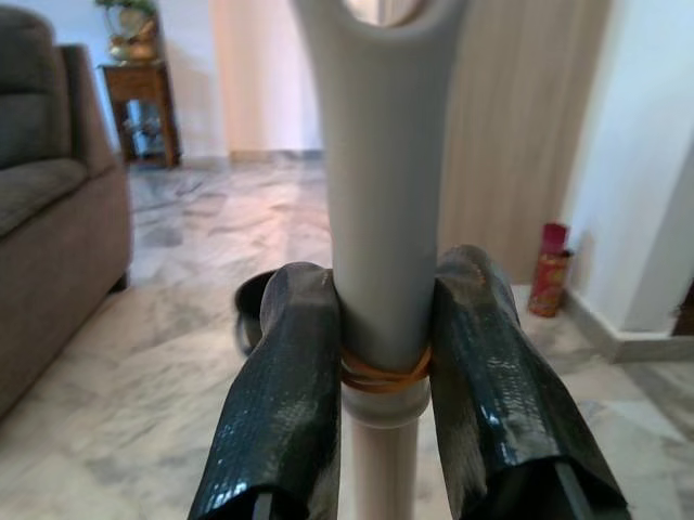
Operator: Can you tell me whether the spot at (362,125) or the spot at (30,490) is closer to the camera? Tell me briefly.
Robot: The spot at (362,125) is in front.
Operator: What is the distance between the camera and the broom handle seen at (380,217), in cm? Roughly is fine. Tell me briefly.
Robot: 7 cm or so.
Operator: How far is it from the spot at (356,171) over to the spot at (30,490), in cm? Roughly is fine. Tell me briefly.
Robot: 120 cm
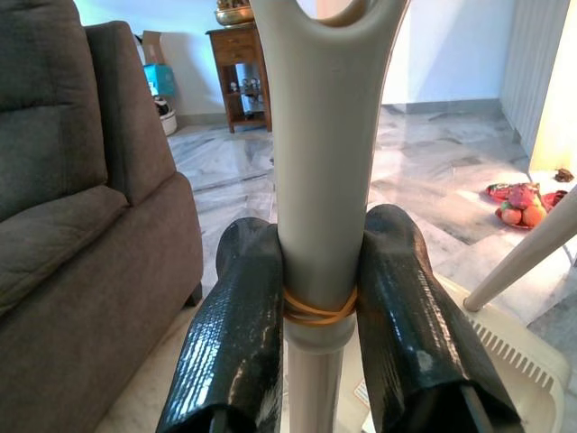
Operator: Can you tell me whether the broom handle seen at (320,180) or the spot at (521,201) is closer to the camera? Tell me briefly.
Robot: The broom handle seen at (320,180) is in front.
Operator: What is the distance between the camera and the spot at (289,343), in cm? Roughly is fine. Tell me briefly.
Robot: 11 cm or so.
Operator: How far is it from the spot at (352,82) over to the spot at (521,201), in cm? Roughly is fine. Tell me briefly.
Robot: 145 cm
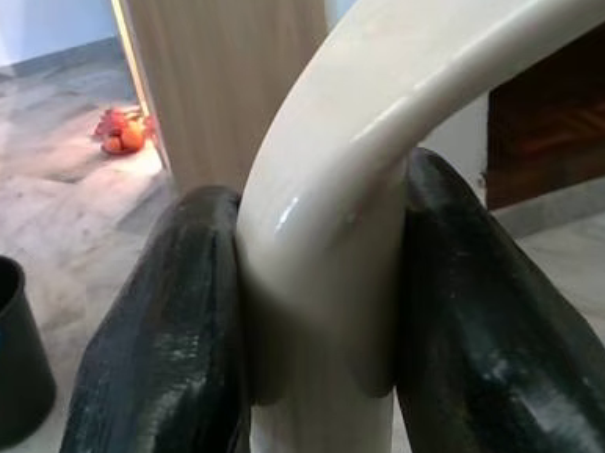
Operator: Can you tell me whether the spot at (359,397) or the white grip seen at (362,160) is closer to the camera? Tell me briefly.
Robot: The white grip seen at (362,160) is in front.
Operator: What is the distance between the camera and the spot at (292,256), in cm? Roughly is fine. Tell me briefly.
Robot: 7 cm or so.
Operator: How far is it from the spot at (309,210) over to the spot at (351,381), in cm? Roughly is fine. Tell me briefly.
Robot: 3 cm
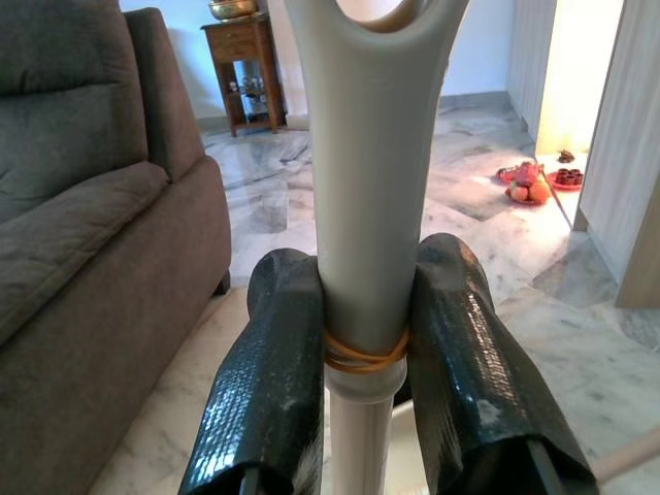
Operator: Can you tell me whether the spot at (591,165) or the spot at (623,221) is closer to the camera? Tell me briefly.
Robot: The spot at (623,221) is in front.
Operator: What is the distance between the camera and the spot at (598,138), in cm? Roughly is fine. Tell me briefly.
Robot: 124 cm or so.
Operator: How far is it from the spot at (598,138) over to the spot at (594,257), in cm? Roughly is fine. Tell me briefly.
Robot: 36 cm
